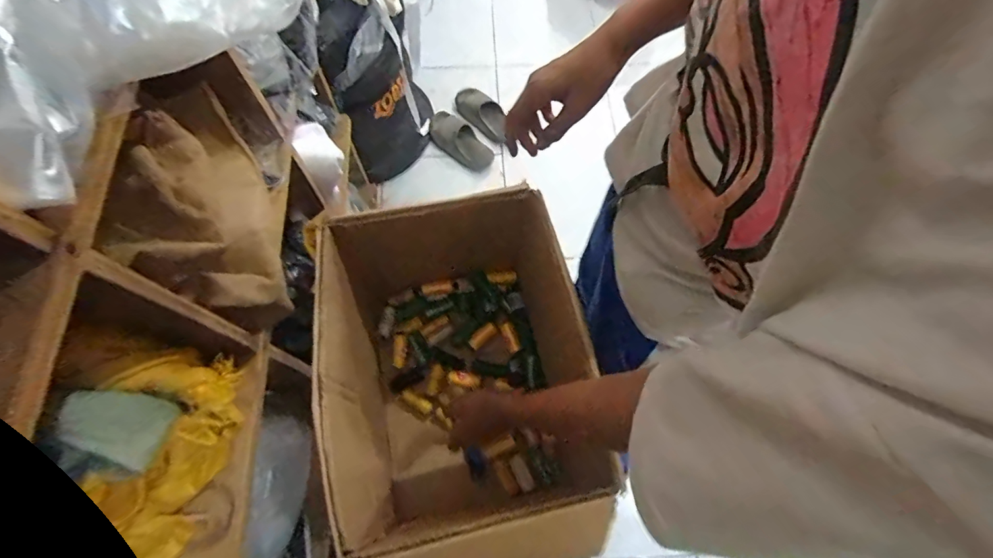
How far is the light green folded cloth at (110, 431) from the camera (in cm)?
40.7
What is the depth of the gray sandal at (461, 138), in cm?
149.5
